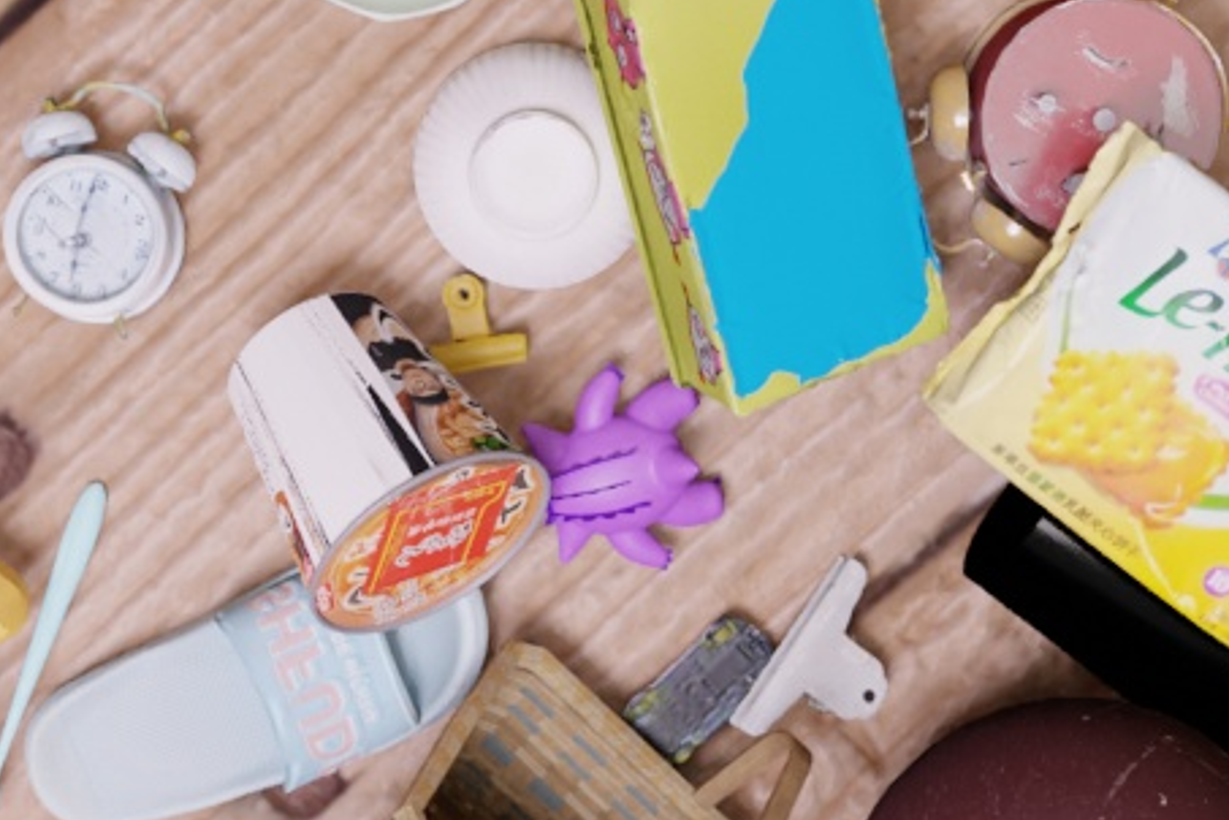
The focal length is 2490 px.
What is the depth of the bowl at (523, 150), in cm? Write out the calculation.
Opposite edges: (523, 42), (523, 290)
True span ≈ 11.6 cm
Span in pixels = 290 − 42 = 248 px
Depth = focal length × true span ÷ span in pixels = 2490 × 11.6 ÷ 248 = 116.5 cm
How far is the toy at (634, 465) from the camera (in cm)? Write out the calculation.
Opposite edges: (600, 368), (661, 568)
True span ≈ 10.1 cm
Span in pixels = √((661 − 600)² + (568 − 368)²) = 209 px
Depth = focal length × true span ÷ span in pixels = 2490 × 10.1 ÷ 209 = 120.3 cm
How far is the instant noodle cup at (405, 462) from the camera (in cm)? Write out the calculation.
Opposite edges: (247, 341), (481, 587)
True span ≈ 15.7 cm
Span in pixels = √((481 − 247)² + (587 − 341)²) = 340 px
Depth = focal length × true span ÷ span in pixels = 2490 × 15.7 ÷ 340 = 115.0 cm
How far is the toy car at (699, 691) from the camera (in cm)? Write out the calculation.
Opposite edges: (647, 742), (763, 629)
True span ≈ 8.0 cm
Span in pixels = √((763 − 647)² + (742 − 629)²) = 162 px
Depth = focal length × true span ÷ span in pixels = 2490 × 8.0 ÷ 162 = 123.0 cm
